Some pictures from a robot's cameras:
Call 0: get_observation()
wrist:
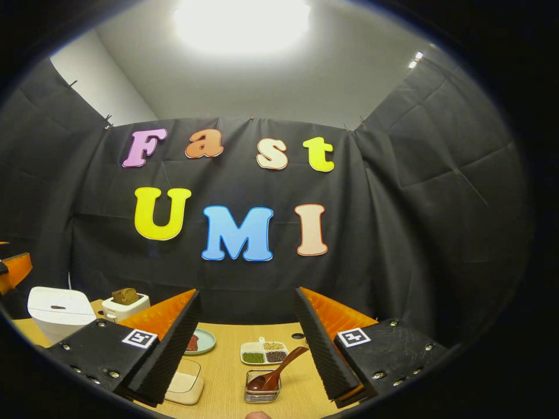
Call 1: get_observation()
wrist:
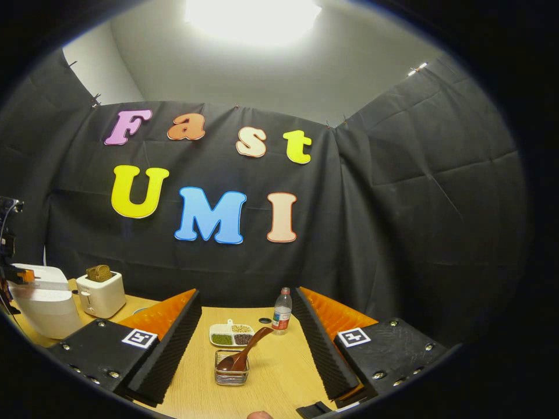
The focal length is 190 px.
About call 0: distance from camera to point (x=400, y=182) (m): 0.813
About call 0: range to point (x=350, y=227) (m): 0.985
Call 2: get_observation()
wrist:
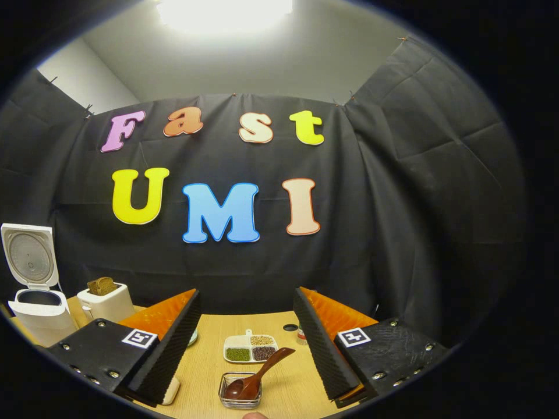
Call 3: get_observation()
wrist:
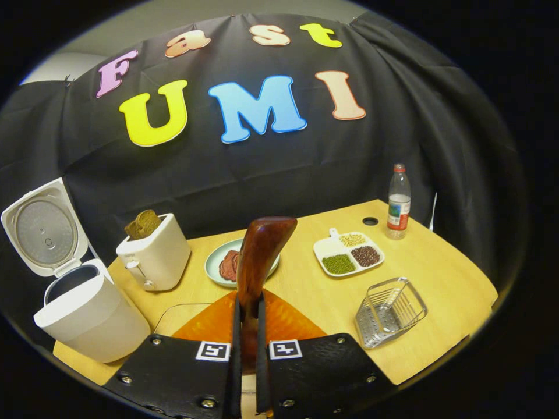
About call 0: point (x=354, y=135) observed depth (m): 1.331
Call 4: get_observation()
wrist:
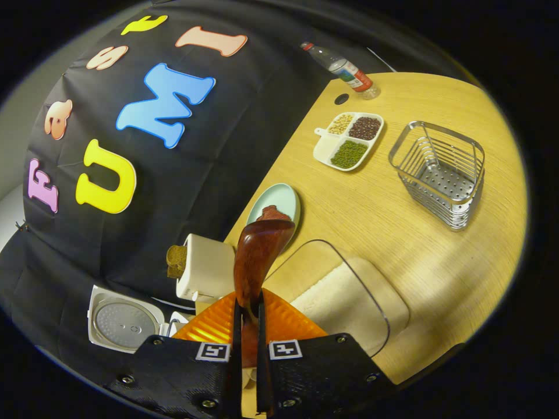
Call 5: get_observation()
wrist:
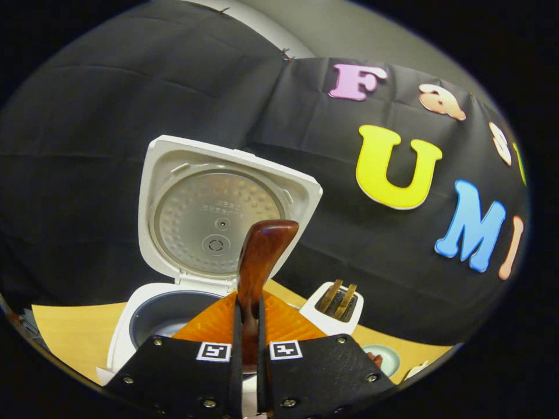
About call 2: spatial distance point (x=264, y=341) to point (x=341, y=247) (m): 0.585
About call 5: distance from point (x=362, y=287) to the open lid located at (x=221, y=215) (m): 0.694
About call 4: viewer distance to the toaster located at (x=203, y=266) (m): 0.411
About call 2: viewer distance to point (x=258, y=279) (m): 0.785
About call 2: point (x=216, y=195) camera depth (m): 0.827
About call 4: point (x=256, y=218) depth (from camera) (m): 0.546
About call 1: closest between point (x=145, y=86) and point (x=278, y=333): point (x=278, y=333)
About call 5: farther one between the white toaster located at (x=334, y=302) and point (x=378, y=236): point (x=378, y=236)
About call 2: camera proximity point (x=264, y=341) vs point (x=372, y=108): point (x=264, y=341)
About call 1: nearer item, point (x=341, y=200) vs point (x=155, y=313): point (x=155, y=313)
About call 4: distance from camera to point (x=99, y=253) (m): 0.615
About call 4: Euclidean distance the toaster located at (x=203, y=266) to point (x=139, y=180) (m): 0.519
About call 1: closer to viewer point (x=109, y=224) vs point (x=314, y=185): point (x=109, y=224)
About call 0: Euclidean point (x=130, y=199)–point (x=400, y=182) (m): 1.472
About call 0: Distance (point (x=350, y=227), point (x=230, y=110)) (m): 2.294
